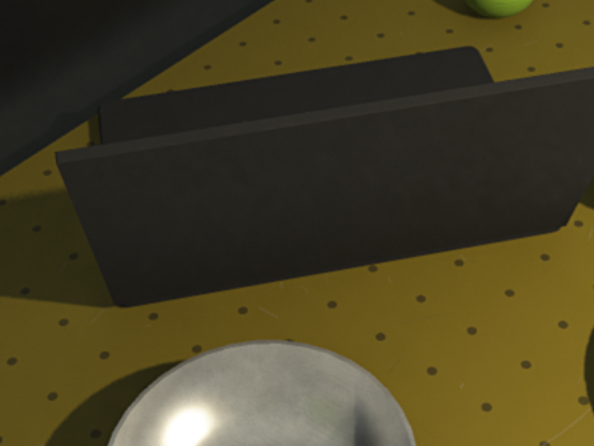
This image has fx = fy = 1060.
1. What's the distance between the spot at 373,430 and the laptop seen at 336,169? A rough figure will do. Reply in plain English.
Around 173 millimetres, point to point.
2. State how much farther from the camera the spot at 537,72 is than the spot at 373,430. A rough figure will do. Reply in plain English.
Something like 294 millimetres.
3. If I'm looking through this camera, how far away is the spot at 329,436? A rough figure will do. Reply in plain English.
Roughly 712 millimetres.
